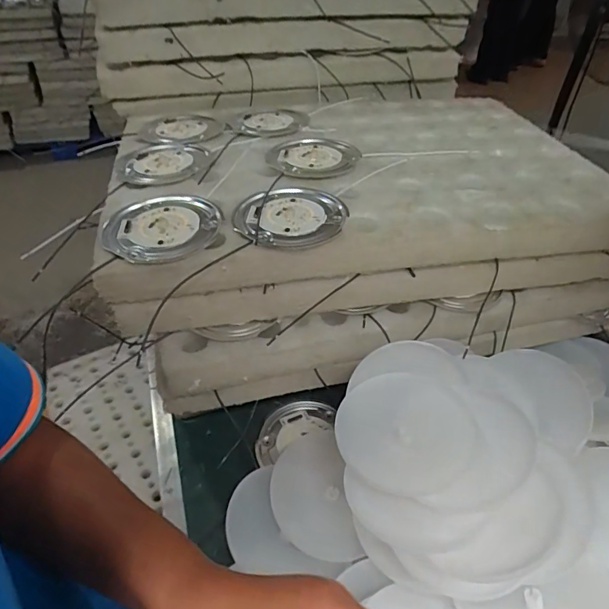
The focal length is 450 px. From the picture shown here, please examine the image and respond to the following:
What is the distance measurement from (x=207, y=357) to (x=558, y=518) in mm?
291

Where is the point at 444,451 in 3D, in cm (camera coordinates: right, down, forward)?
(10.9, 11.5, 35.5)

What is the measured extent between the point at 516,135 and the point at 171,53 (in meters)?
0.49

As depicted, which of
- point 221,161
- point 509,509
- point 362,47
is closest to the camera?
point 509,509

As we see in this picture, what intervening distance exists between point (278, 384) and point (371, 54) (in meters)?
0.54

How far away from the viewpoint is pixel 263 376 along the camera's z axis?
440 millimetres

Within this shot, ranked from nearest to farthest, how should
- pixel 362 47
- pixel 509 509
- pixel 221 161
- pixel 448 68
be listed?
1. pixel 509 509
2. pixel 221 161
3. pixel 362 47
4. pixel 448 68

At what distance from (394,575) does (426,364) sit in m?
0.17

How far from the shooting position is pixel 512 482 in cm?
32.7

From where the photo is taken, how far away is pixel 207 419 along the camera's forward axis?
19.67 inches

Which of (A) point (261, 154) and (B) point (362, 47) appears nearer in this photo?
(A) point (261, 154)

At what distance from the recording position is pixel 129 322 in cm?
40.2

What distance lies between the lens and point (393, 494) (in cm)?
33.8

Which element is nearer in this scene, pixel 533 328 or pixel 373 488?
pixel 373 488

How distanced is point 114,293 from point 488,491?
33.4 centimetres

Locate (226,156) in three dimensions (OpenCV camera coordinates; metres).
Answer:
(-0.089, -0.171, 0.522)

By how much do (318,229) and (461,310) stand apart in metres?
0.17

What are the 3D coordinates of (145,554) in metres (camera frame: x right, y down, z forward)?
(-0.083, 0.130, 0.236)

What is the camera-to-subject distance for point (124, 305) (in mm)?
394

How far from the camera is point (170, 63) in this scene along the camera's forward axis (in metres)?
0.63

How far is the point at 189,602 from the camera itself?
21.5 cm

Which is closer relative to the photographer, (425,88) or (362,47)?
(362,47)

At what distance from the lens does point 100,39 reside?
62.0 cm
